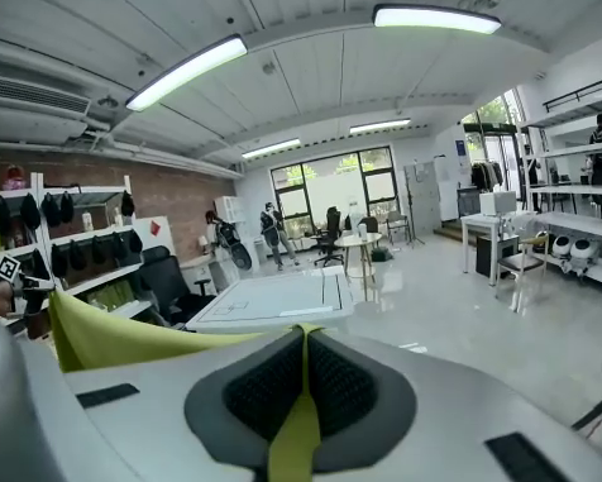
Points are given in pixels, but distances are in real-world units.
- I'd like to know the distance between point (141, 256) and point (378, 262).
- about 4.90 meters
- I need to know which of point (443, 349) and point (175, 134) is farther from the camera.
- point (175, 134)
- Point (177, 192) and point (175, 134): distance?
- about 1.48 meters
